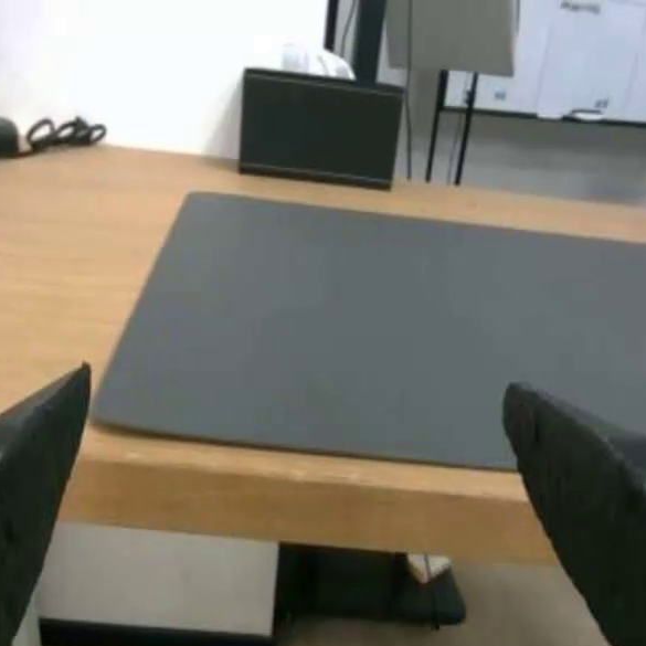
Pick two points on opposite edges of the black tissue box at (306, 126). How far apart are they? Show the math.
True size: about 19.9 cm
Endpoints: (242, 119), (398, 137)
Size in pixels = sqrt((398 - 242)^2 + (137 - 119)^2) = 157 px
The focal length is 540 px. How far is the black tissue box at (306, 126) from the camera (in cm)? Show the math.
Depth = focal length * true size / size in pixels = 540 * 19.9 / 157 = 68.4 cm
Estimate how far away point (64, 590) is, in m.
1.073
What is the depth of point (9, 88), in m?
0.769
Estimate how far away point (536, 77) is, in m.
2.545
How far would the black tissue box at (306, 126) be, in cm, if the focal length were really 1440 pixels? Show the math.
Depth = focal length * true size / size in pixels = 1440 * 19.9 / 157 = 182.5 cm
